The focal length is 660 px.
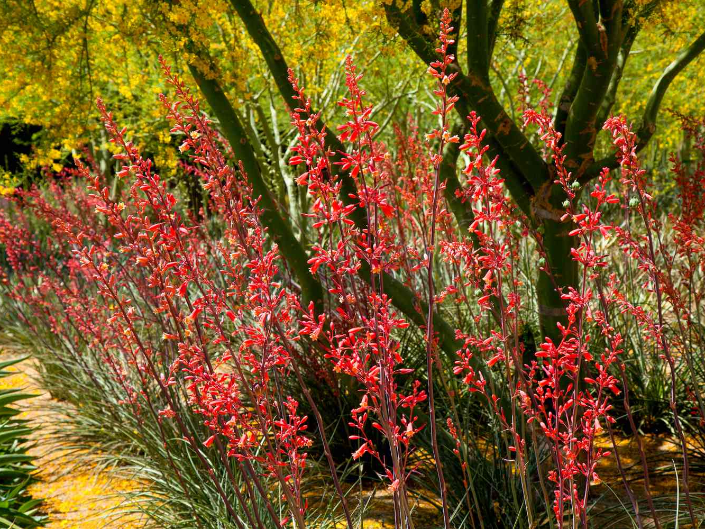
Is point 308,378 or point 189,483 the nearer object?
point 189,483

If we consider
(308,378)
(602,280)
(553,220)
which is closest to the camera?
(553,220)

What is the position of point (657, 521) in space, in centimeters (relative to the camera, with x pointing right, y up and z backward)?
(90, -76, -194)

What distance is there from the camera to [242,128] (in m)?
3.84

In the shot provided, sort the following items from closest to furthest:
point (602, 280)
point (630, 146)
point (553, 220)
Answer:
point (630, 146) → point (553, 220) → point (602, 280)

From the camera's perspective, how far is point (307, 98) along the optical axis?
208 centimetres

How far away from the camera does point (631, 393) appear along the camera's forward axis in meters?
4.22

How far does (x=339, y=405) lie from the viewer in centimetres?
391

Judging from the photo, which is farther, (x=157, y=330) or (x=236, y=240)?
(x=157, y=330)

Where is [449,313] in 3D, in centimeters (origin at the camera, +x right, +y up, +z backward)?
(76, -38, -513)

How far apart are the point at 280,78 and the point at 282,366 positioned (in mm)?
1929

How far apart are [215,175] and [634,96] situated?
1084 cm

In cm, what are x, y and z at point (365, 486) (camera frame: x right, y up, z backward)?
(8, -133, -394)

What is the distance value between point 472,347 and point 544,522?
1.37 m

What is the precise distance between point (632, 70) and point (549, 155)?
27.2 ft

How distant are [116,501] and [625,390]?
11.2ft

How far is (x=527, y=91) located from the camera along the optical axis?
3545 mm

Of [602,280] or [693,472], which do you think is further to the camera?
[602,280]

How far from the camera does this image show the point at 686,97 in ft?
33.8

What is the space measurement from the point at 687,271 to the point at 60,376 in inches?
191

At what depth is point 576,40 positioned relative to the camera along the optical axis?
875 centimetres

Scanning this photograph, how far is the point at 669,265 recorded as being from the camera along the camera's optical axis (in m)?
2.55

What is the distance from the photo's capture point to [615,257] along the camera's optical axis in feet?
22.6
